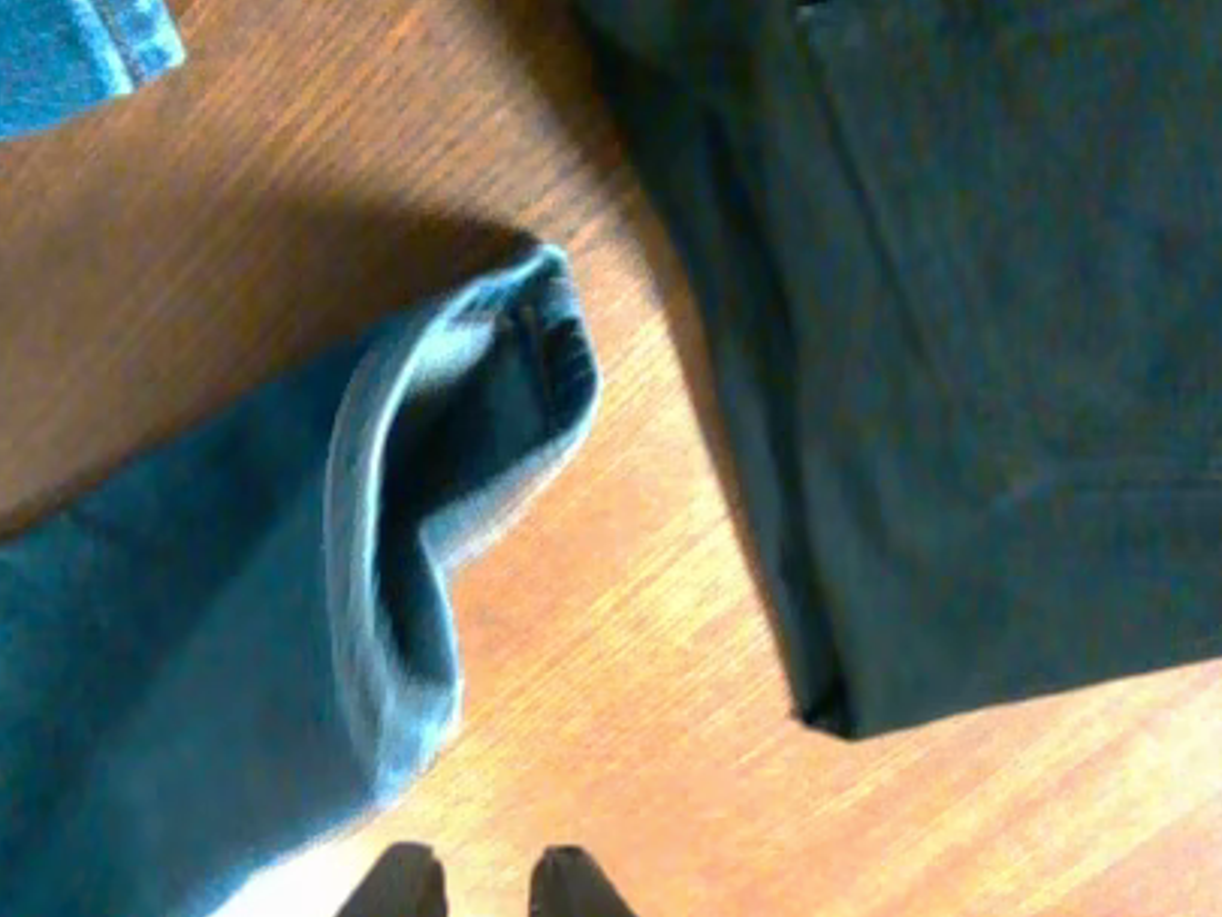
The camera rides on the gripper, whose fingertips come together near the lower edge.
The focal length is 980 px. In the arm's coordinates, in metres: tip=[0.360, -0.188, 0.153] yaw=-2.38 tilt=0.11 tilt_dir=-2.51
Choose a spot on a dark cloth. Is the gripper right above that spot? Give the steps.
Dark cloth: pixel (1009, 333)
Going straight down, the gripper lands at: (424, 444)
Error right in the image ≈ 0.114 m
Error up in the image ≈ 0.028 m
Image right, in the arm's axes = (cos(yaw), sin(yaw)) = (cos(-2.38), sin(-2.38)) = (-0.724, -0.690)
Image up, in the arm's axes = (-sin(yaw), cos(yaw)) = (0.690, -0.724)
Move = error right × image right + error up × image up = 0.114 × (-0.724, -0.690) + 0.028 × (0.690, -0.724) = (-0.063, -0.099) m
Goal = tip + move = (0.360, -0.188) + (-0.063, -0.099) = (0.297, -0.287) m
Length of the move = √((-0.063)² + (-0.099)²) = 0.117 m
Lined up (within 0.02 m)? 0.117 ≥ 0.02, so no
